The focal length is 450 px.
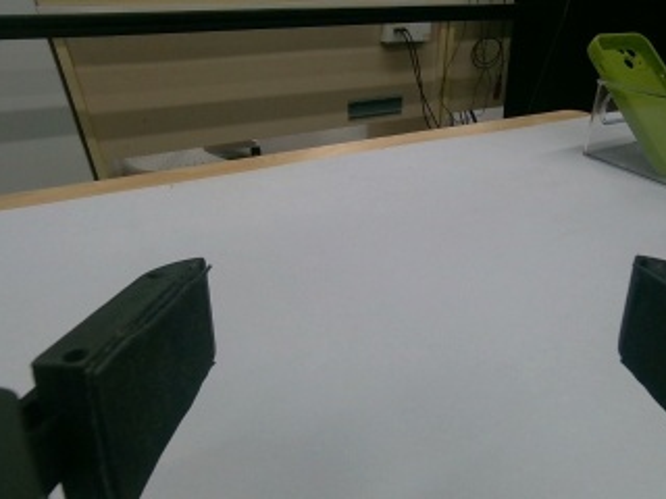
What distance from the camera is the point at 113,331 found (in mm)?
68

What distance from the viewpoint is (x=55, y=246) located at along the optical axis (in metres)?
0.32

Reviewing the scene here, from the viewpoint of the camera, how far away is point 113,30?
93.7 centimetres

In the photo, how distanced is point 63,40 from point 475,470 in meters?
1.39

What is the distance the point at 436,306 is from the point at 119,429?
7.77 inches

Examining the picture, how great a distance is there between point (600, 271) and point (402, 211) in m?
0.14

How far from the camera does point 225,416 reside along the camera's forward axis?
18.7 cm

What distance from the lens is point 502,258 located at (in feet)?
0.92

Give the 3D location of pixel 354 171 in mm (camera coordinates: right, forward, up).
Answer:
(21, 419, 72)

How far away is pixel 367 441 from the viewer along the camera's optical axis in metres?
0.17

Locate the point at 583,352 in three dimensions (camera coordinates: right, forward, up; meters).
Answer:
(0.119, 0.206, -0.049)

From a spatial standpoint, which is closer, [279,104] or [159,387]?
[159,387]

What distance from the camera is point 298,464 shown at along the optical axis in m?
0.17

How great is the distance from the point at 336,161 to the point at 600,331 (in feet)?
0.95

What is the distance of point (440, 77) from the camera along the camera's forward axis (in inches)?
63.97

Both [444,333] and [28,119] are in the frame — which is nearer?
[444,333]

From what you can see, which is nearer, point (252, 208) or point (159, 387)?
point (159, 387)

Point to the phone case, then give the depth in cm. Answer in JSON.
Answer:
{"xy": [654, 102], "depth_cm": 36.4}
